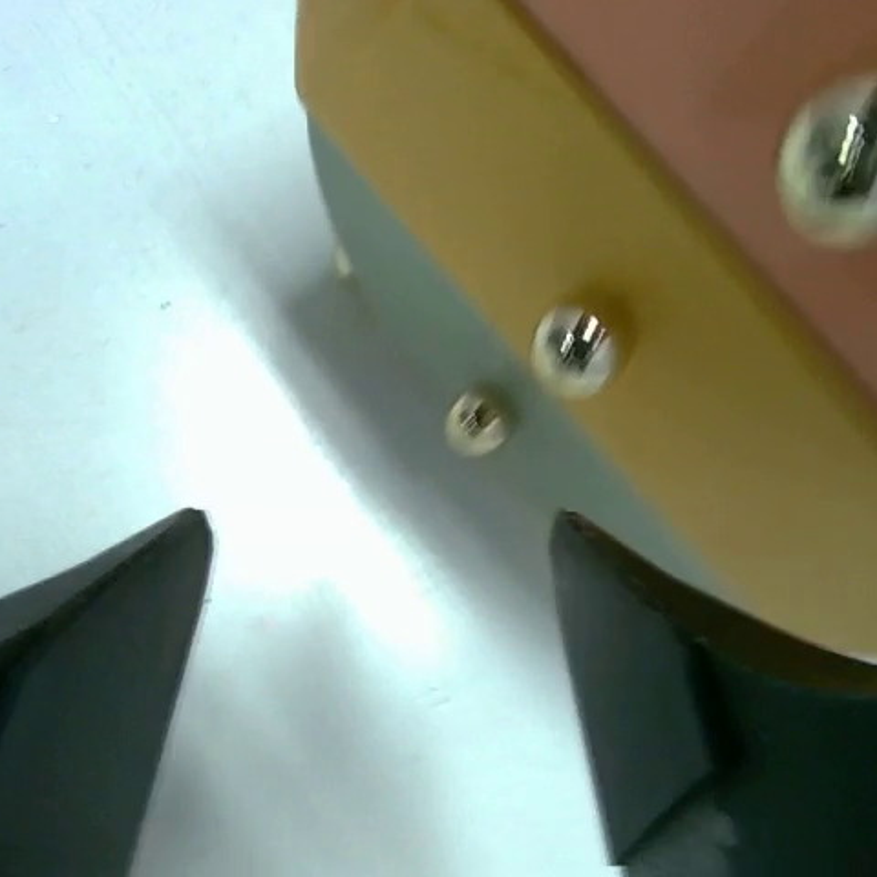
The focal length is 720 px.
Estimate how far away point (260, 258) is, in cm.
29.5
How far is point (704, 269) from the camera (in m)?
0.140
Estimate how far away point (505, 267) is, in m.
0.182
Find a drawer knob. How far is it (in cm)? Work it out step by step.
Pixel: (475, 421)
Opposite edges: (478, 388), (478, 455)
Span in pixels = 455 - 388 = 67 px
True span ~ 2.2 cm
Depth = focal length * true span / span in pixels = 720 * 2.2 / 67 = 23.6 cm
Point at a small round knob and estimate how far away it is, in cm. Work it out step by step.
Pixel: (574, 348)
Opposite edges: (541, 321), (604, 384)
Span in pixels = sqrt((604 - 541)**2 + (384 - 321)**2) = 89 px
True span ~ 2.0 cm
Depth = focal length * true span / span in pixels = 720 * 2.0 / 89 = 16.2 cm
